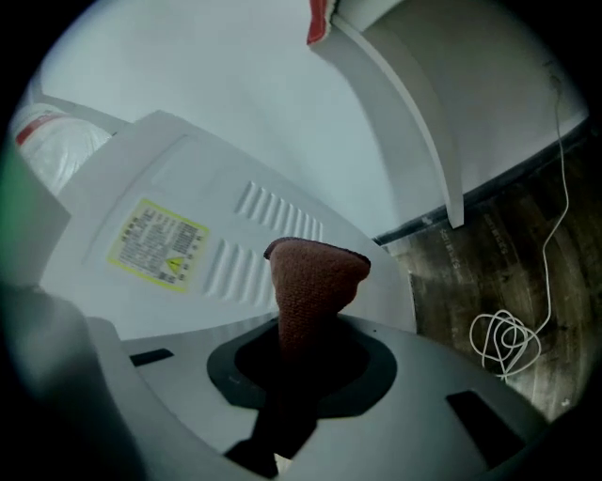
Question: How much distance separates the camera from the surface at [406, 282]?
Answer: Roughly 0.461 m

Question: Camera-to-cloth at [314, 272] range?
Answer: Roughly 0.083 m

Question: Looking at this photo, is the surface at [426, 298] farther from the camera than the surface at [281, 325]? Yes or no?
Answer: Yes

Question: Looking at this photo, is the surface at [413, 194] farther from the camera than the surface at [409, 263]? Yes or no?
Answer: No

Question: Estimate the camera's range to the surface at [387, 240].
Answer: Roughly 0.651 m

